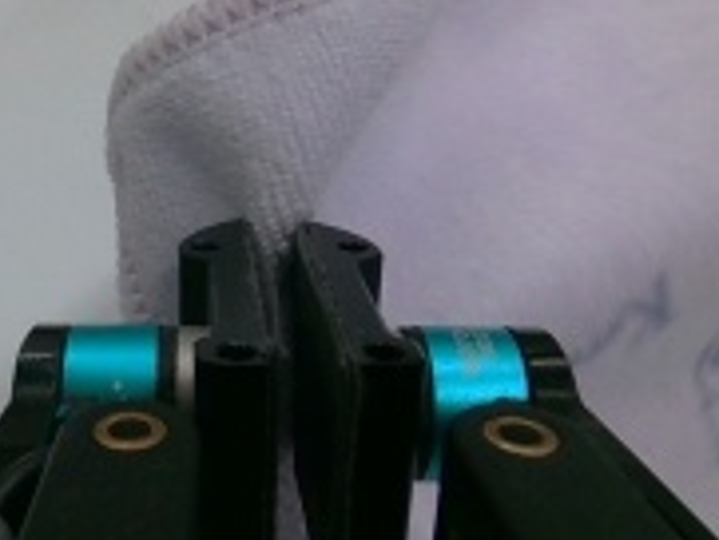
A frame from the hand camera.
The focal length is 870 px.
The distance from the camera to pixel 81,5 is 277 millimeters.
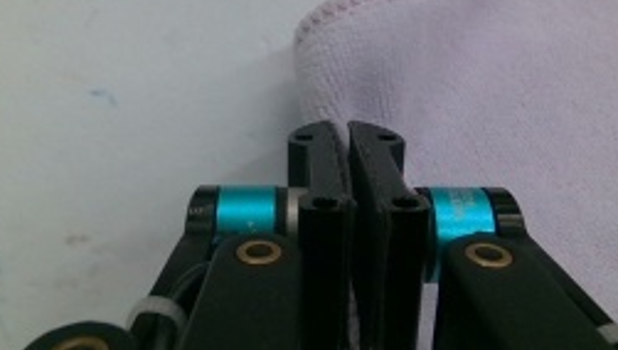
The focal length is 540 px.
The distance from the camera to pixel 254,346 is 56 millimeters.
